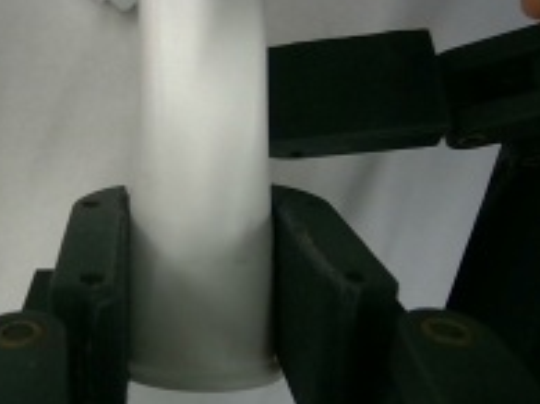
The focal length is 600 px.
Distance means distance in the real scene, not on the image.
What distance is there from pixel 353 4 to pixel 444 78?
8.6cm

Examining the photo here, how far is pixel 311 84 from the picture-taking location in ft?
0.424

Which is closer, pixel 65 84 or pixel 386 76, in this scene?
pixel 386 76

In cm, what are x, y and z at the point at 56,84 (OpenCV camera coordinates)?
(-6.3, -3.5, 17.1)

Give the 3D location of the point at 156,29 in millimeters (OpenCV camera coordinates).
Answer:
(-16, -24, 81)

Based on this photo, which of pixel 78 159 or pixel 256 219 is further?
pixel 78 159

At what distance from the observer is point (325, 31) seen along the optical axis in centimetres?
20.3

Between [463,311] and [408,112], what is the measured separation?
0.379 feet

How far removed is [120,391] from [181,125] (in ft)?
0.115

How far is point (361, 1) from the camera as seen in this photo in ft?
0.683

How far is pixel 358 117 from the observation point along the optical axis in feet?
0.416

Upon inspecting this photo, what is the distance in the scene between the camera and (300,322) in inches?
3.02

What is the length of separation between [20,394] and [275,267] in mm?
44

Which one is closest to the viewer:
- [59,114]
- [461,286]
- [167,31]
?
[167,31]

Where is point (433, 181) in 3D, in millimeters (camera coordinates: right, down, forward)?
(53, -7, 218)

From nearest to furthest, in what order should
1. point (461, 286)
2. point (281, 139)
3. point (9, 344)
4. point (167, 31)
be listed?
1. point (9, 344)
2. point (167, 31)
3. point (281, 139)
4. point (461, 286)

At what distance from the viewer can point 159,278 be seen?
0.080m

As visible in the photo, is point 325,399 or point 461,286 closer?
point 325,399

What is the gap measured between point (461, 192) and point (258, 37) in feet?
0.500

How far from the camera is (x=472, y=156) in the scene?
223 mm

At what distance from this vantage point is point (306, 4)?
20.1cm

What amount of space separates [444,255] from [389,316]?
0.519 feet

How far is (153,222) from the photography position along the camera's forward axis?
8.0cm
